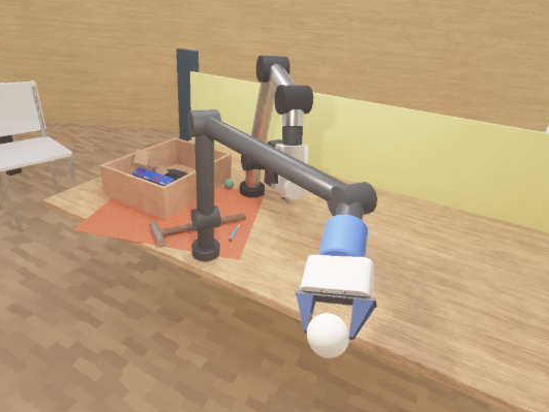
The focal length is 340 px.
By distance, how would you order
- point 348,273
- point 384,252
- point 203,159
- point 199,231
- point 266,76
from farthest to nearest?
point 384,252
point 266,76
point 199,231
point 203,159
point 348,273

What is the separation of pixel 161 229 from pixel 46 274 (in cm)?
127.7

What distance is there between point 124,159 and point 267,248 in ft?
2.163

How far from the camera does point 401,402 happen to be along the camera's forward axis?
145.5 cm

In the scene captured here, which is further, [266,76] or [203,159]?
[266,76]

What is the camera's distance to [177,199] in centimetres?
116.5

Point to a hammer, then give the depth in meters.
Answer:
(185, 228), 1.078 meters

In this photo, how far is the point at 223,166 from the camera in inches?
54.30

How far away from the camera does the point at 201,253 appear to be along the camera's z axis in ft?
3.145

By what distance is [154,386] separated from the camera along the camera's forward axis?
1391mm

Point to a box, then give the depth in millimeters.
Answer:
(147, 158), 1218 millimeters

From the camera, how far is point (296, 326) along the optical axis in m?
1.738

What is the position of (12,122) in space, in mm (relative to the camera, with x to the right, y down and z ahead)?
(-1769, -566, 2231)

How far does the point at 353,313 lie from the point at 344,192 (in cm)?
22.0

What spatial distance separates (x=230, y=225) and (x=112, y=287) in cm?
107.1

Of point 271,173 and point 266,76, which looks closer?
point 266,76

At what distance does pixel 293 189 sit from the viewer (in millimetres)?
957

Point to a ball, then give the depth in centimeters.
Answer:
[328,336], 44.8 centimeters

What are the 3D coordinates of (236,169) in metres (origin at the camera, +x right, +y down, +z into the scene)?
(-0.177, -0.167, 1.564)

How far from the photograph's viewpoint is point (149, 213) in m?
1.169
